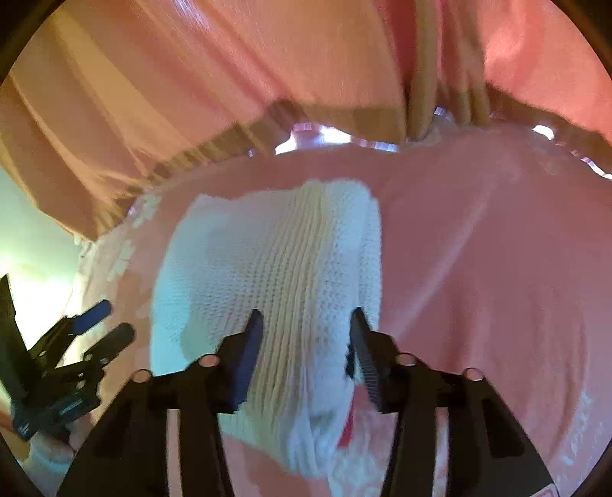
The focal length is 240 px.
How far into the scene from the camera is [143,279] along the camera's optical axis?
1.039 ft

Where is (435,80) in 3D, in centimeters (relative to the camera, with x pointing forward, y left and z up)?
(21.4, -17.6, 23.4)

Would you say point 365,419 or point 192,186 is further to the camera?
point 192,186

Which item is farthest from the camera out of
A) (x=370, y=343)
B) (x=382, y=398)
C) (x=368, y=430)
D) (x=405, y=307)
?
(x=405, y=307)

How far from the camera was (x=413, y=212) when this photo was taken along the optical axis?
212 millimetres

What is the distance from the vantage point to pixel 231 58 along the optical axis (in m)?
0.232

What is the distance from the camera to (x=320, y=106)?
11.49 inches

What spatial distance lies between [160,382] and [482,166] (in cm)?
33.6

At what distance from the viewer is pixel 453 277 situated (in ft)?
0.547

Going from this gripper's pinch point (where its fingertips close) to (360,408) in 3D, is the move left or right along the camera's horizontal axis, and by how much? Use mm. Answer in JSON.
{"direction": "right", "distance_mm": 40}

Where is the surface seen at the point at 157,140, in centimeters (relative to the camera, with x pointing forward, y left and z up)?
(35.6, 28.6, 22.3)

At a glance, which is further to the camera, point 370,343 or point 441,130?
point 441,130

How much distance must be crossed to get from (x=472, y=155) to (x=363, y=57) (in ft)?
0.580

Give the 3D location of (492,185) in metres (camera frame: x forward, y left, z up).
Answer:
(0.190, -0.208, 0.077)

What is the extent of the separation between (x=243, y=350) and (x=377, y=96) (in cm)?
31.1

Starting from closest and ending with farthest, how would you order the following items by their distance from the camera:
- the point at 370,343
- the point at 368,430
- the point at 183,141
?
the point at 370,343 < the point at 368,430 < the point at 183,141

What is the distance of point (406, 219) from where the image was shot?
0.211m

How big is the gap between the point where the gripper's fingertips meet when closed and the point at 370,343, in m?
0.047

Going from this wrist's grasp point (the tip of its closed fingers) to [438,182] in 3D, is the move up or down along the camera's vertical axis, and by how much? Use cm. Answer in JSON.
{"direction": "up", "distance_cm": 11.5}

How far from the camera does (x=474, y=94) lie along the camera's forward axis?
0.216 m

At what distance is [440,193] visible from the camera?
0.690 feet

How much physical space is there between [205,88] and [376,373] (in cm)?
40.7

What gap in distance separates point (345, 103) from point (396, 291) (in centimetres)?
25.2

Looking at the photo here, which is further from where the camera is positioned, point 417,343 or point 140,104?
point 140,104

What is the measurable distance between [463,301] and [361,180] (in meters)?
0.172

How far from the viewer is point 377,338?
0.093 meters

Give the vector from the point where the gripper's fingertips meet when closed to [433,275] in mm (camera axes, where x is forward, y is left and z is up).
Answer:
(45, -106, 19)
